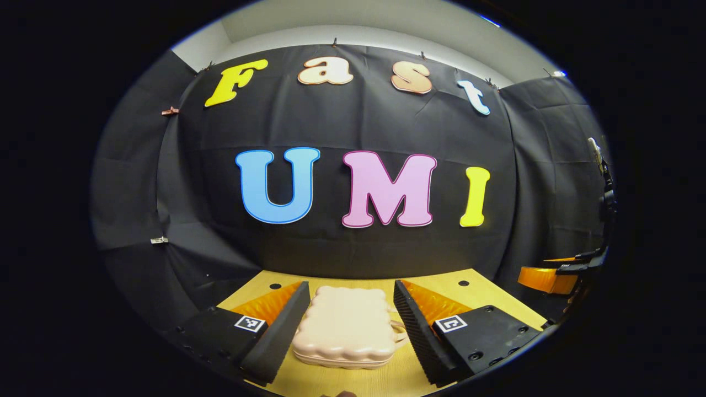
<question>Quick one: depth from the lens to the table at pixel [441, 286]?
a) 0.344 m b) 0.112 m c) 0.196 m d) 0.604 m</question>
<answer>d</answer>
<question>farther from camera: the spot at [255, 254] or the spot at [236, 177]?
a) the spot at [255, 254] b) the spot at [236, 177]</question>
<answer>a</answer>
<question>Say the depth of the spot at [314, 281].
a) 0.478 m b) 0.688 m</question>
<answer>b</answer>
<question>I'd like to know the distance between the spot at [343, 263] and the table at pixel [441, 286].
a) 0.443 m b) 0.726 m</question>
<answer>a</answer>
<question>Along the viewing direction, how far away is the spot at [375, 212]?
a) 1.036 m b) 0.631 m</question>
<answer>b</answer>
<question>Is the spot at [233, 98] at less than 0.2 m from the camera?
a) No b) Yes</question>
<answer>a</answer>
